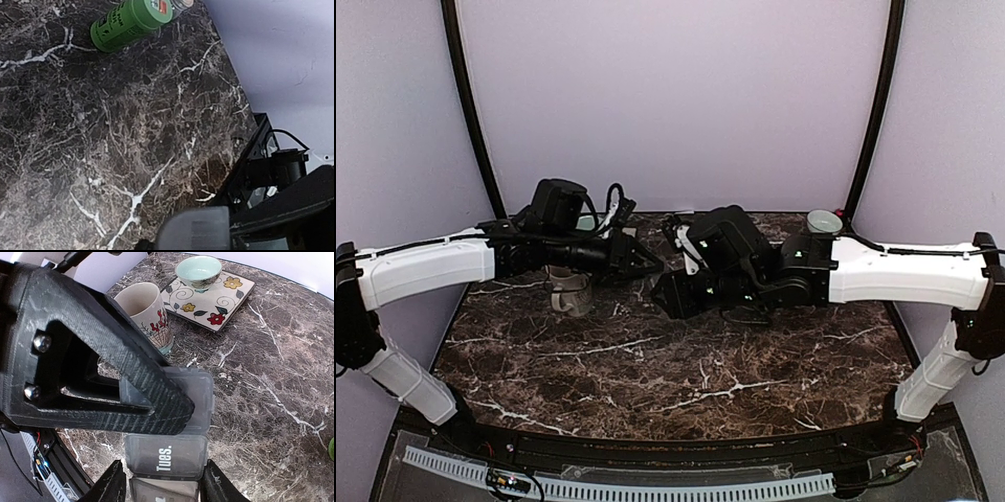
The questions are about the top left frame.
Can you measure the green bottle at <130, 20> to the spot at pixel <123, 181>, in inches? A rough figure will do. 8 inches
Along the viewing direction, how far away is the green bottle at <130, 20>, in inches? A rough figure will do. 13 inches
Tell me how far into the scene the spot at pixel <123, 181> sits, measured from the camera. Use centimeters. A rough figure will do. 37 centimeters
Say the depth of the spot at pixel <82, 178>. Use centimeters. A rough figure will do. 33 centimeters
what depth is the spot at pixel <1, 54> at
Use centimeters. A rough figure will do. 27 centimeters
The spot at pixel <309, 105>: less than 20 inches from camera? No
